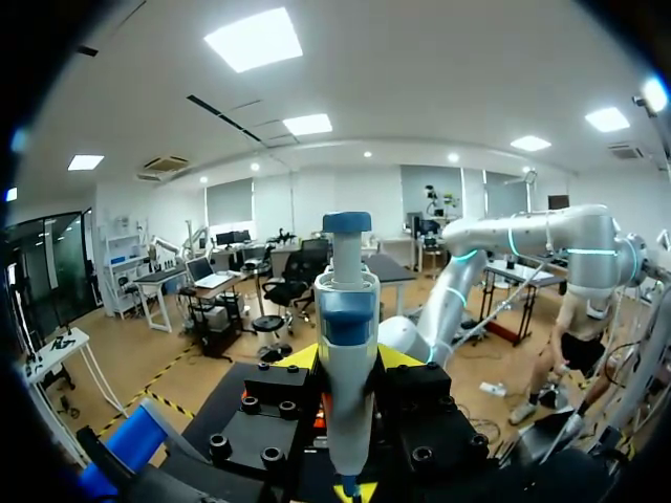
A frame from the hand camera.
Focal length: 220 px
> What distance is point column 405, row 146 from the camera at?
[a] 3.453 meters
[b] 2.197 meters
a
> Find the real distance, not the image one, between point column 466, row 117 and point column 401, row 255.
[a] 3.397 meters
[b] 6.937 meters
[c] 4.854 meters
a
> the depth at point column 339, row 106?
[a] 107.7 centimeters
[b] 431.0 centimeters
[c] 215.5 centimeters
c
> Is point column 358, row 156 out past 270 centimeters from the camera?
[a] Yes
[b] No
a
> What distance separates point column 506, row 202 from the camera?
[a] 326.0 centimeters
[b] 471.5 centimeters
b
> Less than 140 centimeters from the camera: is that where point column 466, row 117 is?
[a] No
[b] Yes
a
